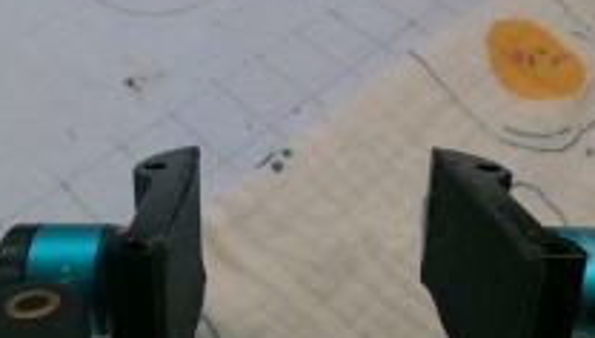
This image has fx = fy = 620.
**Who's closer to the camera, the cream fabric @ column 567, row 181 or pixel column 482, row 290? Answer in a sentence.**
Pixel column 482, row 290 sits closer.

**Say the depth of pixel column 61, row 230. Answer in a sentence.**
It's about 8.0 centimeters away.

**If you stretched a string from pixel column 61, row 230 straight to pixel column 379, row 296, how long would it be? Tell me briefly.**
About 10.1 centimeters apart.

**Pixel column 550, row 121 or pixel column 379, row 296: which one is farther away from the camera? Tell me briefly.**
Pixel column 550, row 121, by depth.

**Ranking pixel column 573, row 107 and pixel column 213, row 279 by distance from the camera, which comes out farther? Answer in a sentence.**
I think pixel column 573, row 107.

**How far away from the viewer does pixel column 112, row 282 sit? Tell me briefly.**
Close to 7.2 centimeters.

